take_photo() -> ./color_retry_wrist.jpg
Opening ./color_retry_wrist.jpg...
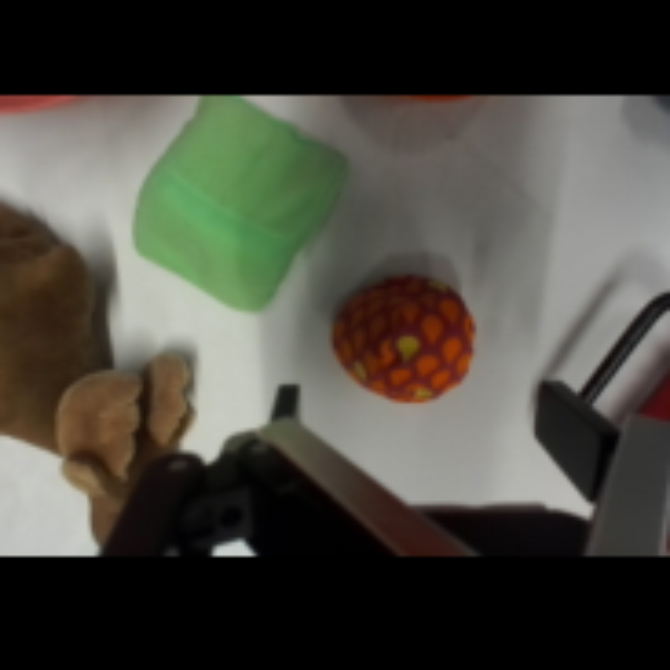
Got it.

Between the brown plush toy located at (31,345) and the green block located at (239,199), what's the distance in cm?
Approximately 12.9 cm.
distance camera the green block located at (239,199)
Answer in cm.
20.3 cm.
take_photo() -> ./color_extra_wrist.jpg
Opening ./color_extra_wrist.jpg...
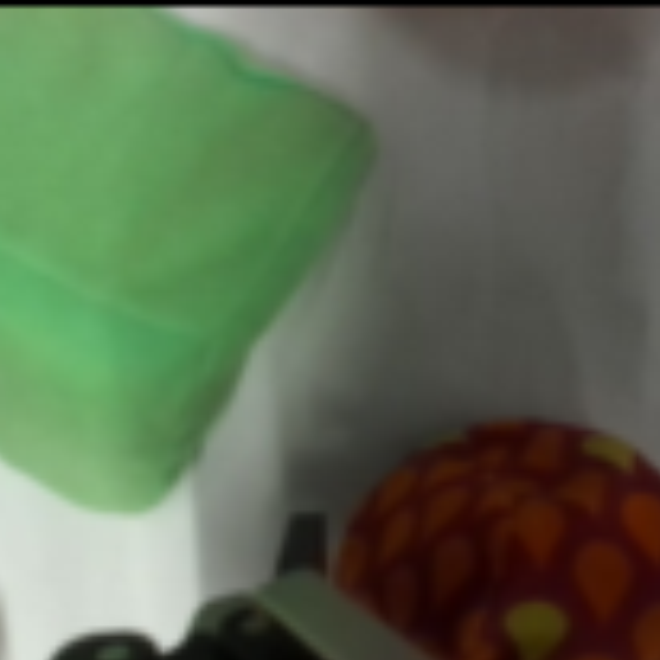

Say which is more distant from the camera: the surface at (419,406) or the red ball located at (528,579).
The surface at (419,406) is deeper.
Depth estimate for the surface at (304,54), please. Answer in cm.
The surface at (304,54) sits about 17.0 cm away.
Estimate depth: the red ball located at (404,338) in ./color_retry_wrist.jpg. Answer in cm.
21.2 cm, roughly.
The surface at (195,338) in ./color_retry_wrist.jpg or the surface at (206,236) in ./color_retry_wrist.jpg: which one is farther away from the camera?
Farther: the surface at (195,338) in ./color_retry_wrist.jpg
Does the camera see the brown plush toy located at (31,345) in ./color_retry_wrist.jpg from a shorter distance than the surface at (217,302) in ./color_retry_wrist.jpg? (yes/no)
Yes
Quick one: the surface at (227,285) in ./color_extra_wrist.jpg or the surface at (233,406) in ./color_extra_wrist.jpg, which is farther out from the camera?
I think the surface at (233,406) in ./color_extra_wrist.jpg.
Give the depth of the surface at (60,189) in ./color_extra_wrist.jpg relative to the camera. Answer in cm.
I'd say 13.6 cm.
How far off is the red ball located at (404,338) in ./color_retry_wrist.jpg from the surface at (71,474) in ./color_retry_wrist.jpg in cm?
Looks like 18.3 cm.
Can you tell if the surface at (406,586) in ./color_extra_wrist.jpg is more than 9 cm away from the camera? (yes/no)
Yes
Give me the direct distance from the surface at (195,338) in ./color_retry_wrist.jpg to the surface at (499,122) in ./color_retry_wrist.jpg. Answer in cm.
About 20.9 cm.
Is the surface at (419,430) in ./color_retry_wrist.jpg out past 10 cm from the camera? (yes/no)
Yes
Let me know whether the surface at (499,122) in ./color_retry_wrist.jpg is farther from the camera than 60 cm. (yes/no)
No
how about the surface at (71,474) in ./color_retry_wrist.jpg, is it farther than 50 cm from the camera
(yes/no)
No
